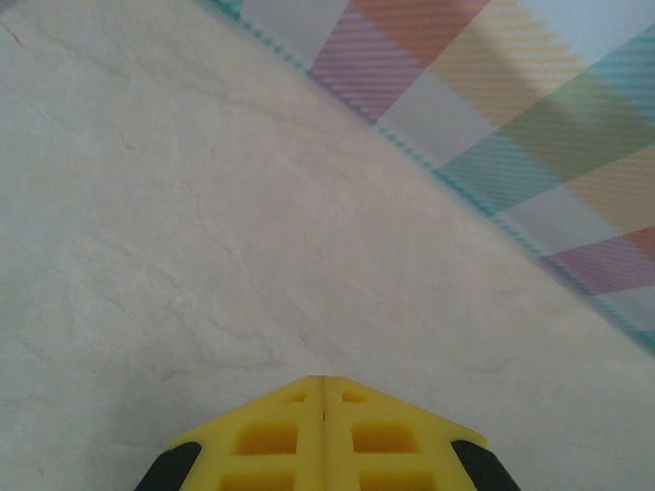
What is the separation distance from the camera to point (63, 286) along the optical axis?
0.273m

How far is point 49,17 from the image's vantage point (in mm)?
315

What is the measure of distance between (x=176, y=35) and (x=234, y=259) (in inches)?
8.23

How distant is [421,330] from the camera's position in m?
0.374

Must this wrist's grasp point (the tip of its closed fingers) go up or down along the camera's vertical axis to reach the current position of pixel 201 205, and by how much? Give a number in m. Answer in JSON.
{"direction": "up", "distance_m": 0.069}

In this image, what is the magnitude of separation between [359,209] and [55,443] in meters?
0.290

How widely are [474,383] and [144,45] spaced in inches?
16.76

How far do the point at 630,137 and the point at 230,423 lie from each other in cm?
38.5

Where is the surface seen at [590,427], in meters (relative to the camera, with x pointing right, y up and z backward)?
(0.287, -0.193, -0.425)

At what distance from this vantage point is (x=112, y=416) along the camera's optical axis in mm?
264

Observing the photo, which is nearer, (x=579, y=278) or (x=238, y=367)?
(x=238, y=367)

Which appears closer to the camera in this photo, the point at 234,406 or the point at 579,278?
the point at 234,406

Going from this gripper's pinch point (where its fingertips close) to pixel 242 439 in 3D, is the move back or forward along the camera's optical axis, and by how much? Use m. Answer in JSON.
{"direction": "back", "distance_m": 0.024}

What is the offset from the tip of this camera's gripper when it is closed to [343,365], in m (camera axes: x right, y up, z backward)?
(0.017, -0.064, -0.243)

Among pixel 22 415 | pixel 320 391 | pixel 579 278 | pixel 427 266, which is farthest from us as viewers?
pixel 579 278

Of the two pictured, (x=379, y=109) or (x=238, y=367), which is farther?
(x=379, y=109)

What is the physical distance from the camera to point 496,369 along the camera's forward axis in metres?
0.396

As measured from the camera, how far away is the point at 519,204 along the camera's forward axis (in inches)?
17.06

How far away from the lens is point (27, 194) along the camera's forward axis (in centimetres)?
27.8

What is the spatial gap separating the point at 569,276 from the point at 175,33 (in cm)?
50.2

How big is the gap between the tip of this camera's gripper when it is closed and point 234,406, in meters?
0.228

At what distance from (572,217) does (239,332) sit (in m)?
0.354

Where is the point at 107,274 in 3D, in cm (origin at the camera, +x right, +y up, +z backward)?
(-15.3, -2.0, -28.5)

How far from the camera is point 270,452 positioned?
0.073 meters

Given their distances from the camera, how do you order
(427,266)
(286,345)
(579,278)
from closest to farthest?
(286,345), (427,266), (579,278)

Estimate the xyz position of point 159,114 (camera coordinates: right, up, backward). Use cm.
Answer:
(-13.4, 11.0, -33.0)

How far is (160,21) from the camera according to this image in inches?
13.83
